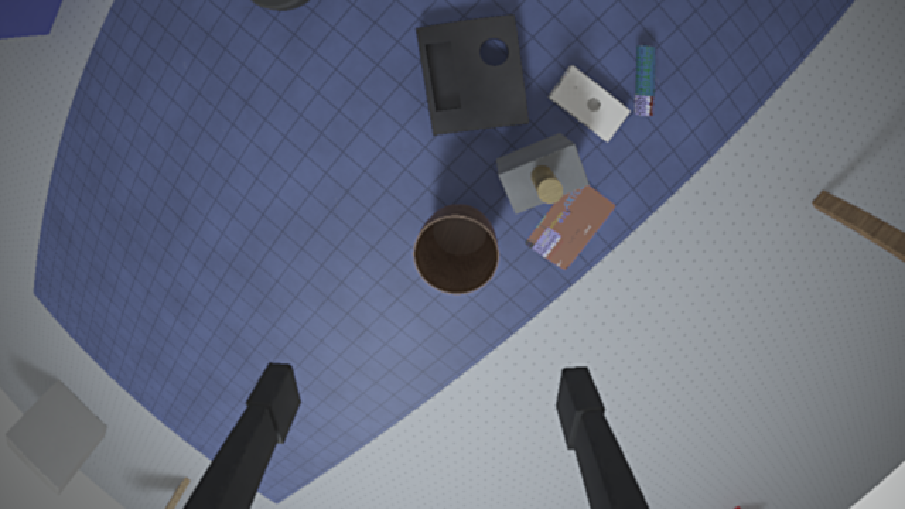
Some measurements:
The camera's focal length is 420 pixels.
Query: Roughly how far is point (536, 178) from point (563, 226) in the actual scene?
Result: ~0.13 metres.
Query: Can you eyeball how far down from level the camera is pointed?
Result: ~66°.
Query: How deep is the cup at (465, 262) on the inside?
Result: ~0.06 metres.
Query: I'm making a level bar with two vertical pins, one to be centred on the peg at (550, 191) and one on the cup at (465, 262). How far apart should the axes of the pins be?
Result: ~0.10 metres.
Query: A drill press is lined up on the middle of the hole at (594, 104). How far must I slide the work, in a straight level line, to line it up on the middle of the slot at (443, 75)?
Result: ~0.14 metres.
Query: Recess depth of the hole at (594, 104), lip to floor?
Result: ~0.01 metres.
